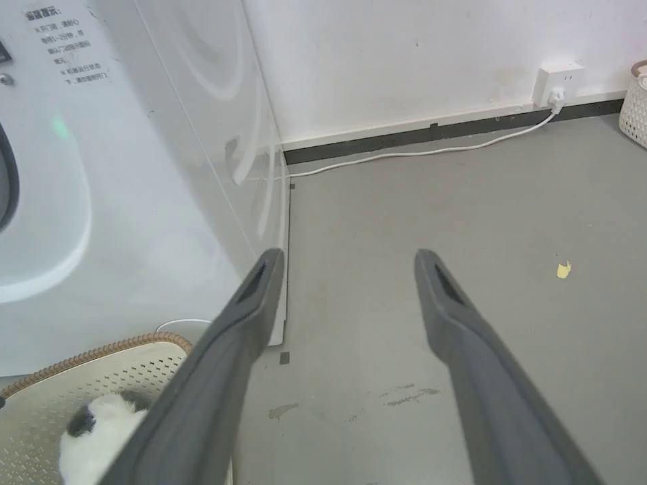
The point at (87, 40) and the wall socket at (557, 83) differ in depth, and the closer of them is the point at (87, 40).
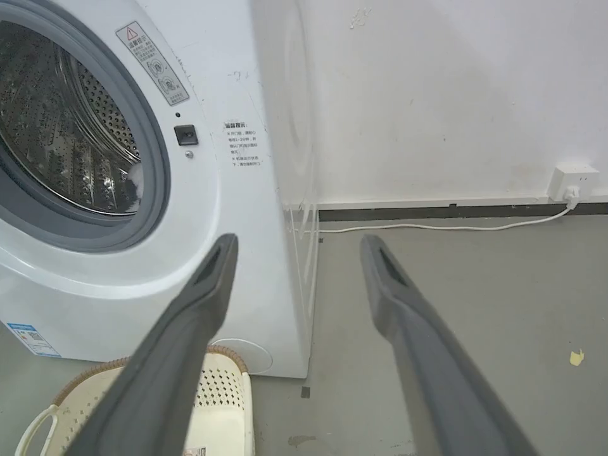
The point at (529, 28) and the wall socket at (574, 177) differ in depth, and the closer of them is the point at (529, 28).
